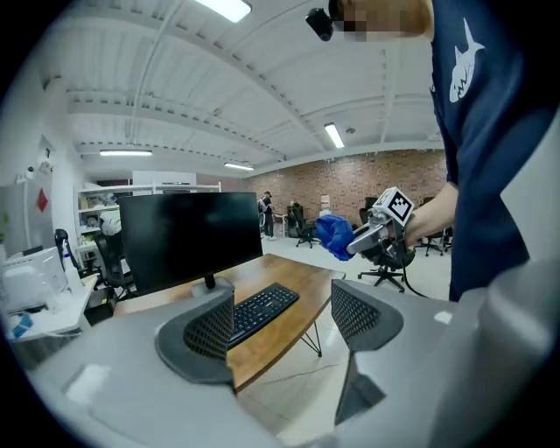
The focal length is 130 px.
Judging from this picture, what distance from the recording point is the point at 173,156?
9.515ft

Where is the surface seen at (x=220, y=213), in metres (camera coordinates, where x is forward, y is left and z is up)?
(0.552, 0.273, 0.033)

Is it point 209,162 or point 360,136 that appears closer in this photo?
point 360,136

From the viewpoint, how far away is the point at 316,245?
334.9cm

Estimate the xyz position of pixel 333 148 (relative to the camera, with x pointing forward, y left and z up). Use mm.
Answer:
(3840, -1714, 2371)

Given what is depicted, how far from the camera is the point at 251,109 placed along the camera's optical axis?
78.60 inches

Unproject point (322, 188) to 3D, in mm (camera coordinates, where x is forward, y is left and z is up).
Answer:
(4133, -1336, 1043)

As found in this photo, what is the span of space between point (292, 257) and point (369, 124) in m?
3.615

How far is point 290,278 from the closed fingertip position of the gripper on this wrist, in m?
0.572

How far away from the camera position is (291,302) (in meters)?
0.441

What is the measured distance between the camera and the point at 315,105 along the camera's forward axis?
6.473ft

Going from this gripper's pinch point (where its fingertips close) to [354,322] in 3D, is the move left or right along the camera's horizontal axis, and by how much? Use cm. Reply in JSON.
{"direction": "right", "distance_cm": 3.4}

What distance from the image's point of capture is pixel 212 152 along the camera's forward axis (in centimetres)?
358.9

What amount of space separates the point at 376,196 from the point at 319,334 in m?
3.738

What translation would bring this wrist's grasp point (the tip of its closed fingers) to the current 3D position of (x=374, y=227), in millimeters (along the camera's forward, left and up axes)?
(165, -211, 37)

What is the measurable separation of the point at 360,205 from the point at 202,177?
17.983ft

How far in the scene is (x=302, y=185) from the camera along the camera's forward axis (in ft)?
14.747

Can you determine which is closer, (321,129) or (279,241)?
(321,129)

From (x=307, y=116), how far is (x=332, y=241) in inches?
120.76

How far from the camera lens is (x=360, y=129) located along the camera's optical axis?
8.597 feet

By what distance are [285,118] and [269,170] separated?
269.9cm

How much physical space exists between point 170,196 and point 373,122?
3848 mm

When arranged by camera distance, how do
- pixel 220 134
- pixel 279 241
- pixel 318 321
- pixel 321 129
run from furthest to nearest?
pixel 279 241
pixel 321 129
pixel 220 134
pixel 318 321

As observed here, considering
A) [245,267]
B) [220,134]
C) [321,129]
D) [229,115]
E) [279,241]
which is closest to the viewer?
[245,267]

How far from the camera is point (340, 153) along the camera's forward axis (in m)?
3.652

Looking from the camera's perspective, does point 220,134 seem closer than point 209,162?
Yes

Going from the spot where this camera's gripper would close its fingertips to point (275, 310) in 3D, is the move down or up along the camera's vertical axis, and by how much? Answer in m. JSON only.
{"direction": "down", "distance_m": 0.256}
